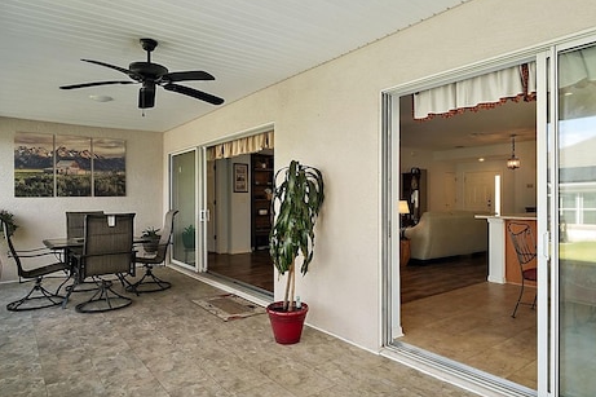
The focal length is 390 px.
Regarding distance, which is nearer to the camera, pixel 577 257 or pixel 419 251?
pixel 577 257

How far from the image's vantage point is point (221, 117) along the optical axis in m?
5.59

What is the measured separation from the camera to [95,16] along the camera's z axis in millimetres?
2831

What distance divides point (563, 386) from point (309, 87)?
3.16 meters

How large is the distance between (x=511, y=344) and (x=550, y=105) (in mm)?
2069

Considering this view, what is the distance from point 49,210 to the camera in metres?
6.55

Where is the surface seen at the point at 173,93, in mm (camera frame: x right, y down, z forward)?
(-1497, -1266, 4800)

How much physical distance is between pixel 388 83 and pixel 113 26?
2164mm

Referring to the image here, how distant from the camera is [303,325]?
141 inches

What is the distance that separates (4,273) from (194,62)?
4.85 metres

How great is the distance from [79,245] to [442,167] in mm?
9595

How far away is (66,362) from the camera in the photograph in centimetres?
310

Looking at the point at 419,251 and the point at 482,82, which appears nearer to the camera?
the point at 482,82

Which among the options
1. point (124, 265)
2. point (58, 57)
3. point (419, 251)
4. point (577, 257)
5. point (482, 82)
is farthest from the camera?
point (419, 251)

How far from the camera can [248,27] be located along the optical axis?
10.0 feet

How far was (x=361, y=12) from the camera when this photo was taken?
2785 mm

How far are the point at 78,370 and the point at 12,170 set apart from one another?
15.3 ft

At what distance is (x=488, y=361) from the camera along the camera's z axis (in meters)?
2.95

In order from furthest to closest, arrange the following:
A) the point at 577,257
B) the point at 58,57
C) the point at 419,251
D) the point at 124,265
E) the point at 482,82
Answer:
1. the point at 419,251
2. the point at 124,265
3. the point at 58,57
4. the point at 482,82
5. the point at 577,257

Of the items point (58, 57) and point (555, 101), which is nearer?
point (555, 101)

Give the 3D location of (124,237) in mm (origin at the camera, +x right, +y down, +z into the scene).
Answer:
(-2012, 453, 4630)

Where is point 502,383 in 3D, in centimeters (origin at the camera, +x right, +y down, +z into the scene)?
(135, 122, 256)

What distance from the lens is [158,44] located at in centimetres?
338
